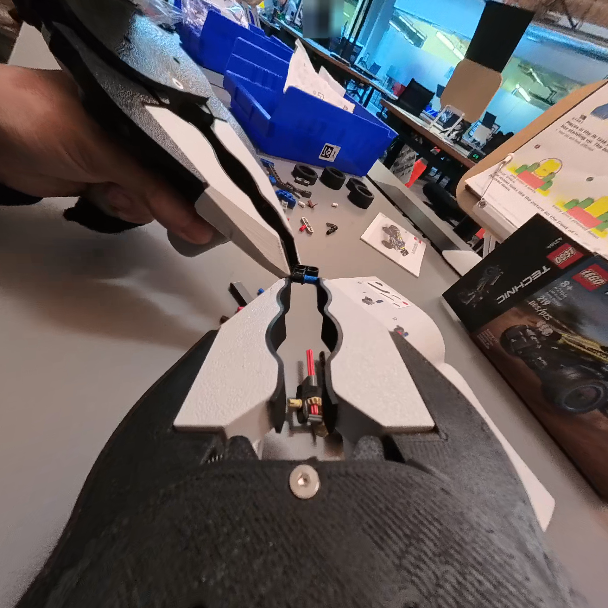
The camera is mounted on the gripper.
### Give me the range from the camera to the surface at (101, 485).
2.1in.

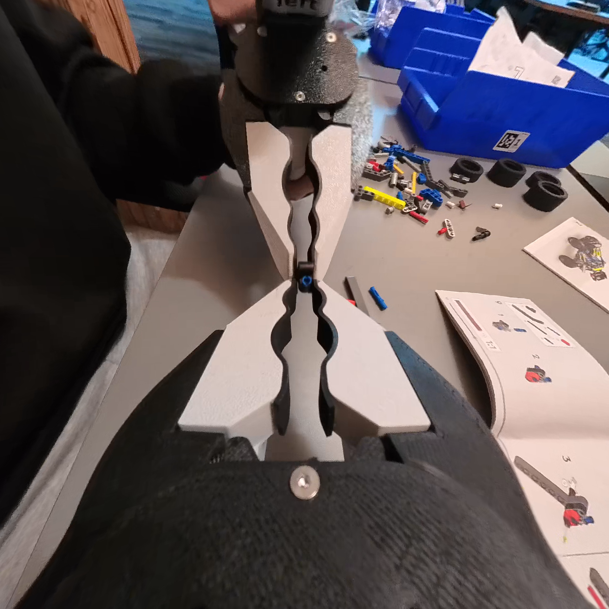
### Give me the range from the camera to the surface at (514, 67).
17.9in.

